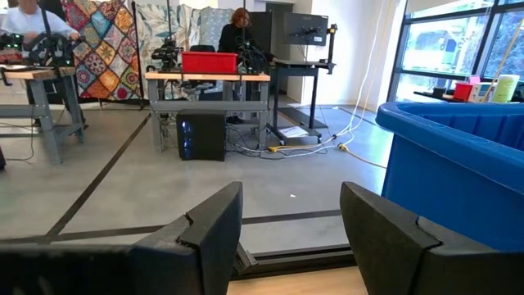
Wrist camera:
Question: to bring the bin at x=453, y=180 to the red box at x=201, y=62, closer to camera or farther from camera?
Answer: farther

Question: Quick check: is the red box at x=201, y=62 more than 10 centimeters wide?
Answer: yes

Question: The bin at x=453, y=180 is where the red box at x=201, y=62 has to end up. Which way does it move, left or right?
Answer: right

